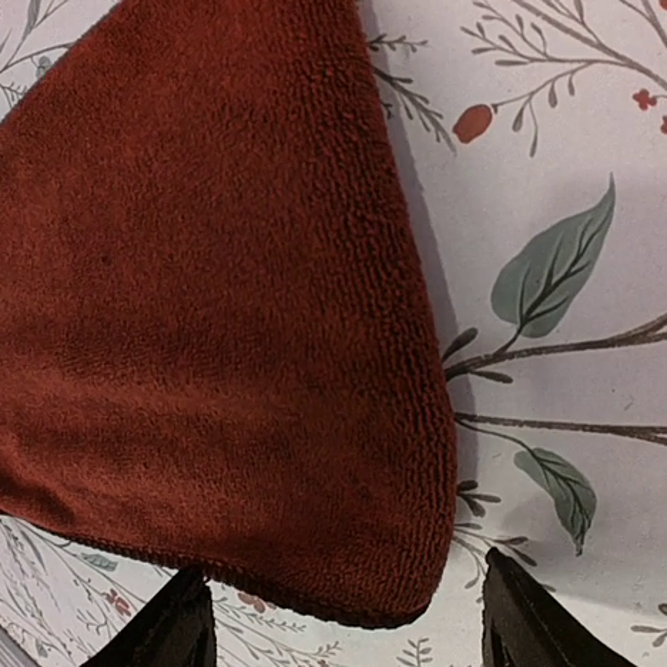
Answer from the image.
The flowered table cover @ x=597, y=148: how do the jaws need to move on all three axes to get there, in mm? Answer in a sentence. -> Head 44 millimetres right, 86 millimetres up and 19 millimetres forward.
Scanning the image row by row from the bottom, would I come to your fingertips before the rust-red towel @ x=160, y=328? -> Yes.
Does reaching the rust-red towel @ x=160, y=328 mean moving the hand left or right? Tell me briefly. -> Looks like left.
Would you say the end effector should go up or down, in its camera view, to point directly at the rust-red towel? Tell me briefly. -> Looks like up.
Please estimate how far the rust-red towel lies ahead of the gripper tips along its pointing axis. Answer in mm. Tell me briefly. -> Close to 35 millimetres.
